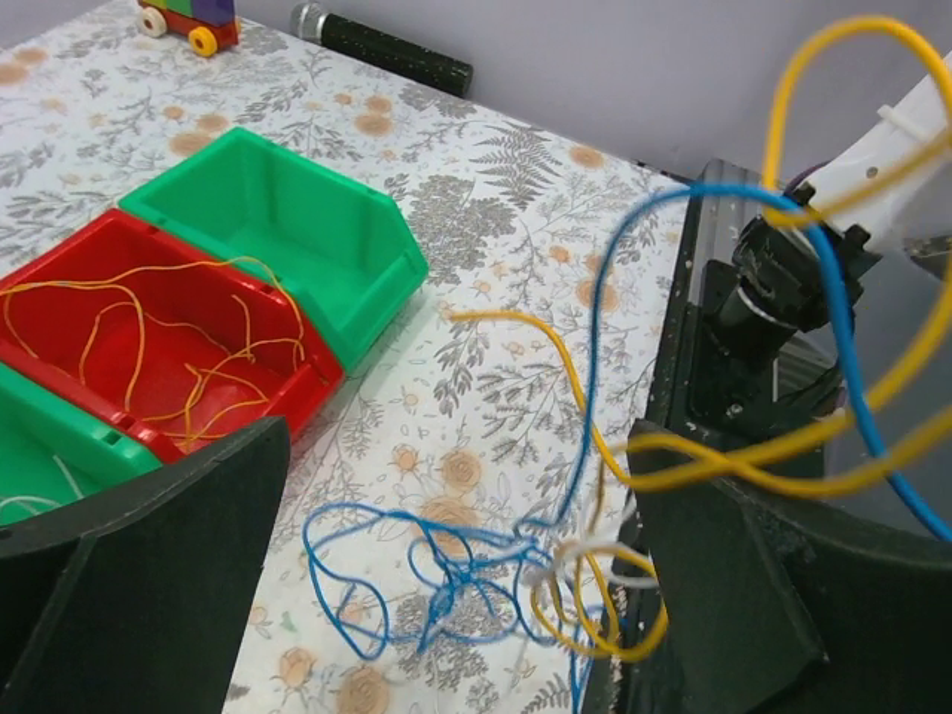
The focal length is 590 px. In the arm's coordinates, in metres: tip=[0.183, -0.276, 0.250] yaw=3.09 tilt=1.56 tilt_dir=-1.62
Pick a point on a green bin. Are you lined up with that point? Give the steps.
Green bin: pixel (335, 238)
Spot straight below the gripper: (387, 650)
Offset right in the picture ≈ -0.073 m
Offset up in the picture ≈ 0.295 m
Picture right, in the arm's axes = (cos(yaw), sin(yaw)) = (cos(3.09), sin(3.09)) = (-0.999, 0.052)
Picture up, in the arm's axes = (-sin(yaw), cos(yaw)) = (-0.052, -0.999)
Move = offset right × picture right + offset up × picture up = -0.073 × (-0.999, 0.052) + 0.295 × (-0.052, -0.999) = (0.058, -0.299) m
Goal = tip + move = (0.183, -0.276) + (0.058, -0.299) = (0.241, -0.575) m
Distance to move = √(0.058² + (-0.299)²) = 0.305 m
Lined up (within 0.02 m)? 0.305 ≥ 0.02, so no
